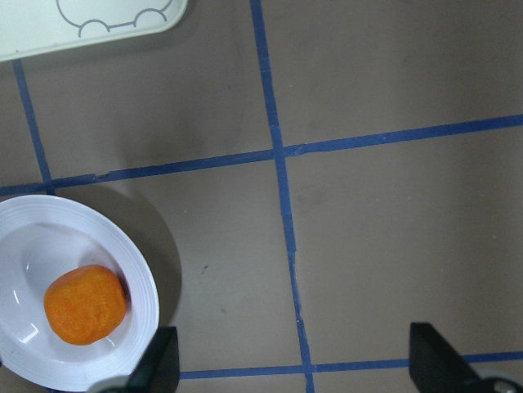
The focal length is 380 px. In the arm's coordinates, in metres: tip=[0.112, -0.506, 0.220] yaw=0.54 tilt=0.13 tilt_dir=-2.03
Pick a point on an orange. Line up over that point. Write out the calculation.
Orange: at (84, 303)
Where the gripper would land: (301, 217)
Offset right in the picture ≈ -0.209 m
Offset up in the picture ≈ -0.076 m
Picture right, in the arm's axes = (cos(yaw), sin(yaw)) = (cos(0.54), sin(0.54)) = (0.858, 0.514)
Picture up, in the arm's axes = (-sin(yaw), cos(yaw)) = (-0.514, 0.858)
Move = offset right × picture right + offset up × picture up = -0.209 × (0.858, 0.514) + (-0.076) × (-0.514, 0.858) = (-0.140, -0.173) m
Target = tip + move = (0.112, -0.506) + (-0.140, -0.173) = (-0.028, -0.679) m
Distance to move = √((-0.140)² + (-0.173)²) = 0.223 m
Lined up already (within 0.02 m)? 0.223 ≥ 0.02, so no
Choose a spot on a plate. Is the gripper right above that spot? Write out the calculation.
Plate: at (51, 235)
Where the gripper would land: (301, 217)
Offset right in the picture ≈ -0.260 m
Offset up in the picture ≈ -0.018 m
Picture right, in the arm's axes = (cos(yaw), sin(yaw)) = (cos(0.54), sin(0.54)) = (0.858, 0.514)
Picture up, in the arm's axes = (-sin(yaw), cos(yaw)) = (-0.514, 0.858)
Move = offset right × picture right + offset up × picture up = -0.260 × (0.858, 0.514) + (-0.018) × (-0.514, 0.858) = (-0.214, -0.149) m
Target = tip + move = (0.112, -0.506) + (-0.214, -0.149) = (-0.102, -0.655) m
Distance to move = √((-0.214)² + (-0.149)²) = 0.261 m
Lined up (within 0.02 m)? 0.261 ≥ 0.02, so no
